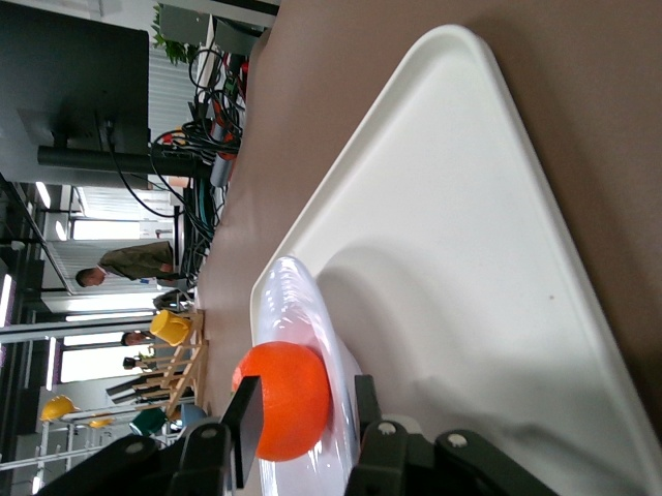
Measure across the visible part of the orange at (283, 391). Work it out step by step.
Actual size ≈ 5.9 cm
Edges: (266, 343), (305, 452)
Size in pixels = √((305 - 266)² + (452 - 343)²) = 116 px
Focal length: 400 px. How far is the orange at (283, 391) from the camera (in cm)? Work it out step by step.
Depth = focal length · actual size / size in pixels = 400 · 5.9 / 116 = 20.3 cm
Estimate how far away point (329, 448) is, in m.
0.219
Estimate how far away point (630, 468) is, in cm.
10.4
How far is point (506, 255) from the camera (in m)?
0.141
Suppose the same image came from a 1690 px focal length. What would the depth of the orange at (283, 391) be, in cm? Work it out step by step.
Depth = focal length · actual size / size in pixels = 1690 · 5.9 / 116 = 86.0 cm
